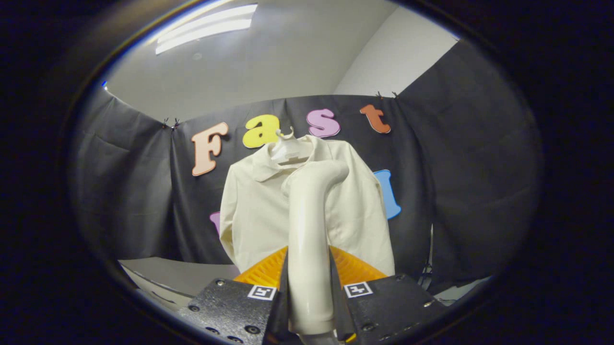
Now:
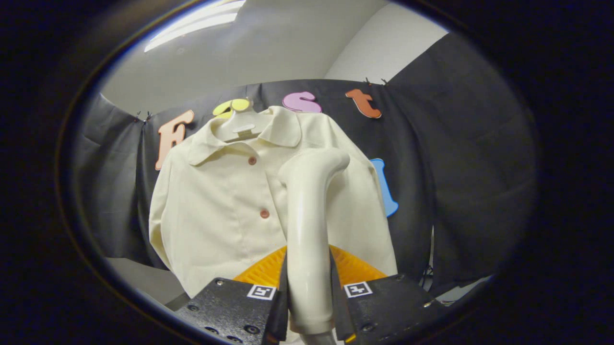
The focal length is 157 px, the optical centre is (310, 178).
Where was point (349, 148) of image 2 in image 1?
[364, 170]
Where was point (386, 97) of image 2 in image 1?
[395, 110]
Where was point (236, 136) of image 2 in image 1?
[286, 160]
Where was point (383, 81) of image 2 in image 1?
[393, 94]
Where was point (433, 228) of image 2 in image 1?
[432, 228]
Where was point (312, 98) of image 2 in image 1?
[332, 116]
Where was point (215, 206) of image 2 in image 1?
[279, 209]
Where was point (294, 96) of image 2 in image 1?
[316, 113]
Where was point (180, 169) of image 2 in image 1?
[246, 184]
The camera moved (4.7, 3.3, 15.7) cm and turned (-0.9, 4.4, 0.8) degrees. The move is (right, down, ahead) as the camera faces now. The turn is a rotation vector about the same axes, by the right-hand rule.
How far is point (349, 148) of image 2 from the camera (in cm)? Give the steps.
Same point in image 1: (364, 170)
Lens distortion: too large to triangulate
Estimated depth ≈ 29.8 cm
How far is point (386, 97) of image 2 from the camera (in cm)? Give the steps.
Same point in image 1: (395, 110)
Lens distortion: too large to triangulate
Estimated depth ≈ 89.0 cm
